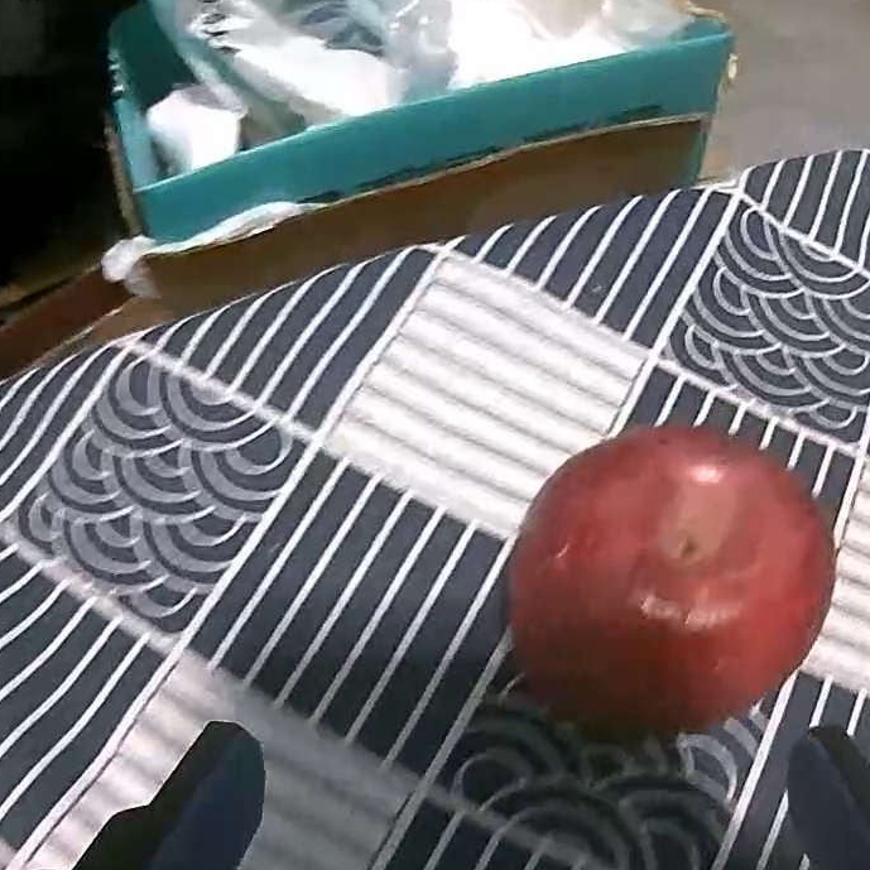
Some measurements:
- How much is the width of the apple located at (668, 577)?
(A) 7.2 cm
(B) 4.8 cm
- A
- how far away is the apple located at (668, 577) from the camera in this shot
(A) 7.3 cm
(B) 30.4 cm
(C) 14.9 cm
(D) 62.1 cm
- C
